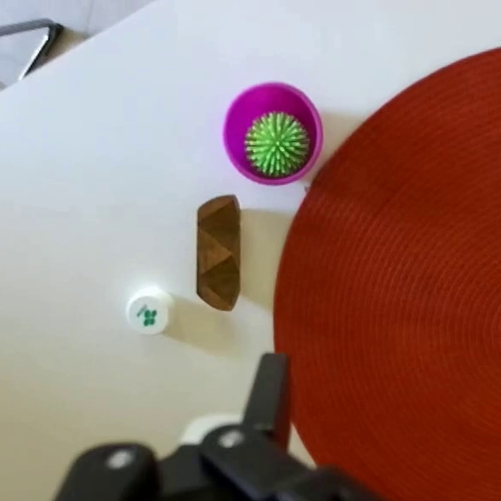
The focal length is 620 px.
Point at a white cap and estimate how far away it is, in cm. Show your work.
Location: (150, 304)
Endpoints: (138, 332), (160, 289)
Apparent size = √((160 − 138)² + (332 − 289)²) = 48 px
Real size ≈ 3.2 cm
Depth = focal length × real size ÷ apparent size = 620 × 3.2 ÷ 48 = 41.3 cm
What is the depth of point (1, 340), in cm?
44.0
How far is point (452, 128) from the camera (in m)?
0.392
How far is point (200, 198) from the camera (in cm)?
41.0
